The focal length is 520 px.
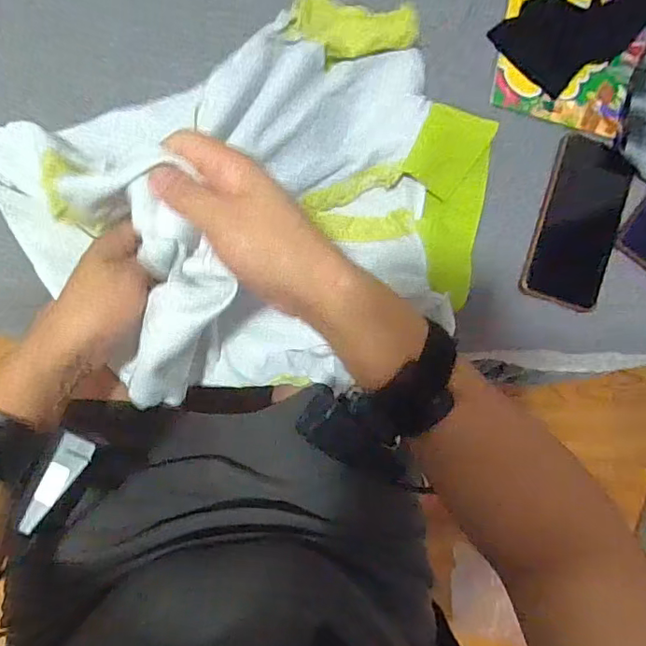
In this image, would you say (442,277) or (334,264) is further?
(442,277)

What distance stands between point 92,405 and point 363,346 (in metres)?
0.26

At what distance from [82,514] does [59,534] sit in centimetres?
2.2

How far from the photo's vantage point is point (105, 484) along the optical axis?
41.4cm

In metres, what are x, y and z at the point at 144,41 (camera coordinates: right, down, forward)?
(-0.171, -0.265, 0.507)

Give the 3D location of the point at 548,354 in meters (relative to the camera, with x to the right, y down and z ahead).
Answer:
(0.287, 0.043, 0.693)

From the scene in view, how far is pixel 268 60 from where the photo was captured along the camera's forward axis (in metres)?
0.44

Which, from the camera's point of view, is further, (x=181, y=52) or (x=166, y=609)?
(x=181, y=52)

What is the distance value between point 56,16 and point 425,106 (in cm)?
35.1

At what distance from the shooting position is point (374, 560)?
0.44 meters

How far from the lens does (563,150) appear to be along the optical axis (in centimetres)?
56.0

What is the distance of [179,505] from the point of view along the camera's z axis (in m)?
0.44

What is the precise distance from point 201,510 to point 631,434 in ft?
2.88

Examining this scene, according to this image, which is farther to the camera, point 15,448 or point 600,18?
point 600,18

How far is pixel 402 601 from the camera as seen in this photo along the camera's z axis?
0.44m

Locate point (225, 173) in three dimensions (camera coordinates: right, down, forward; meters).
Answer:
(-0.053, -0.079, 0.284)

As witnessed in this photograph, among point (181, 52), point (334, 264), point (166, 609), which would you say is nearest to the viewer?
point (334, 264)

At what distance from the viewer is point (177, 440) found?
46.0 cm

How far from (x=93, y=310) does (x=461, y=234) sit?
34.5 centimetres

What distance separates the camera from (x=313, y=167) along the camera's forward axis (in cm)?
46.7

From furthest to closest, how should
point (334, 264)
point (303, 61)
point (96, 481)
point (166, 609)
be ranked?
point (303, 61), point (96, 481), point (166, 609), point (334, 264)

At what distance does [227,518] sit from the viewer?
440 mm

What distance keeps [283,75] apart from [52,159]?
0.20 metres
